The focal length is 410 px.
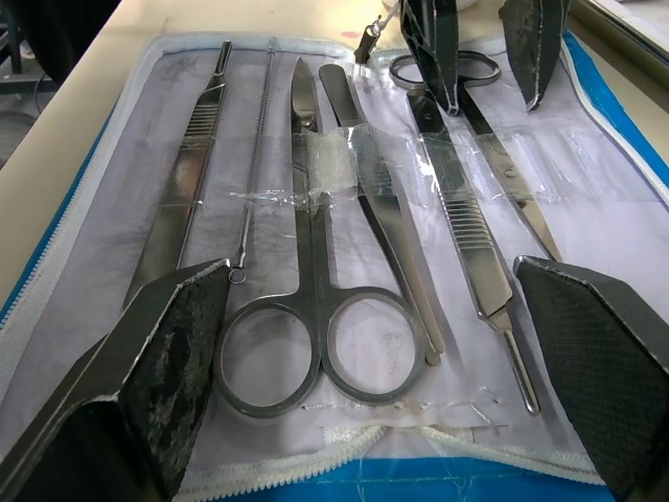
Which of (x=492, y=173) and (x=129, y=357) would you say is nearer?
(x=129, y=357)

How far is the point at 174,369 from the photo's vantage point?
0.066m

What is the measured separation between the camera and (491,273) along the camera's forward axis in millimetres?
99

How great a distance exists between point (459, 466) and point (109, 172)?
124mm

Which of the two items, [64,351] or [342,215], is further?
[342,215]

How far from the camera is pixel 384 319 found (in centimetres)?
9.6

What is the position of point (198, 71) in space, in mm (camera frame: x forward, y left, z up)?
(163, 54, 69)

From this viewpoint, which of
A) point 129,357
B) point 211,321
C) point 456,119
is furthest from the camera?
point 456,119

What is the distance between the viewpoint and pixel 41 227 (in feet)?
0.367

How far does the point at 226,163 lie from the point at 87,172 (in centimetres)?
4.3

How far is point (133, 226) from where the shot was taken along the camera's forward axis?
0.109 metres

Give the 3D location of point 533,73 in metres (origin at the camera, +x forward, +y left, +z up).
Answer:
(0.140, -0.070, 0.059)

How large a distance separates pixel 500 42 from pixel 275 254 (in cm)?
14.0

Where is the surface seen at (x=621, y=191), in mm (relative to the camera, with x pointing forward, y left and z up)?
(117, -85, 15)

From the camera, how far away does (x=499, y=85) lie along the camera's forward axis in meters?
0.154

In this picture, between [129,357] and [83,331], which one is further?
[83,331]

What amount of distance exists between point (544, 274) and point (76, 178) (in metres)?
0.133

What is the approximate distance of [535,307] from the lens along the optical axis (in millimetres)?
89

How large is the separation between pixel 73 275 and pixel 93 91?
93 mm

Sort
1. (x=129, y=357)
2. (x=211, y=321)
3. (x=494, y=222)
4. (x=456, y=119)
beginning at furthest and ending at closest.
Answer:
(x=456, y=119), (x=494, y=222), (x=211, y=321), (x=129, y=357)

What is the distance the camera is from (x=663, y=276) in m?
0.099

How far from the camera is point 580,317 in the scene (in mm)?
72

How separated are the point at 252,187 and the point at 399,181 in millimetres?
44
